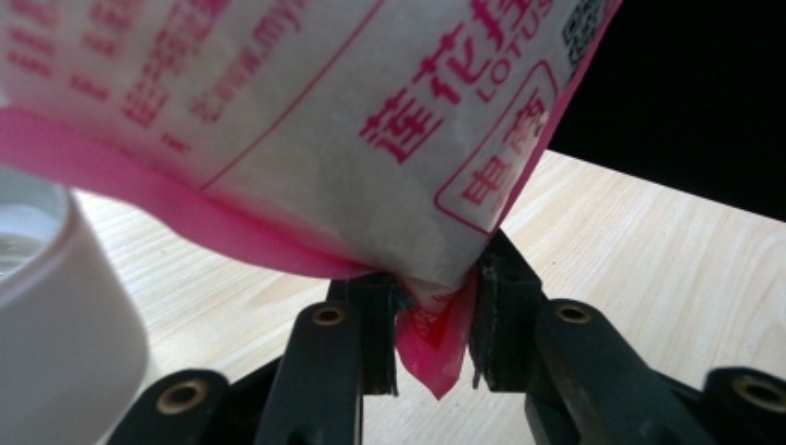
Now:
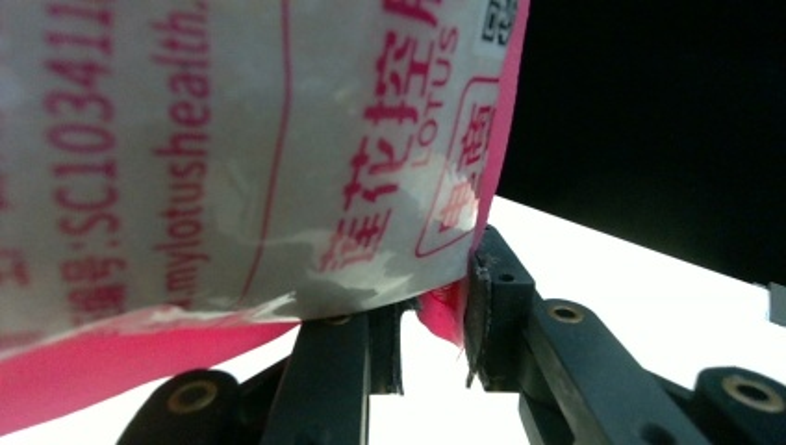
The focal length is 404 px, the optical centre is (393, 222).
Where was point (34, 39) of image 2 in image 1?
out of view
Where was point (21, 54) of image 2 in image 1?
out of view
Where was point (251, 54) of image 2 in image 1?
out of view
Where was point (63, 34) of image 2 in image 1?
out of view
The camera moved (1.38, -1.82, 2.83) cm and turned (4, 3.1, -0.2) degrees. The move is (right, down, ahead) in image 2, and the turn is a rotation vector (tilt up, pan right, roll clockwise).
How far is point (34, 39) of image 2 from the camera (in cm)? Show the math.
In image 1: out of view, so can't triangulate
Depth ≈ 3.5 cm
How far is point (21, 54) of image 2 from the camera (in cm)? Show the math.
In image 1: out of view, so can't triangulate
Depth ≈ 3.5 cm
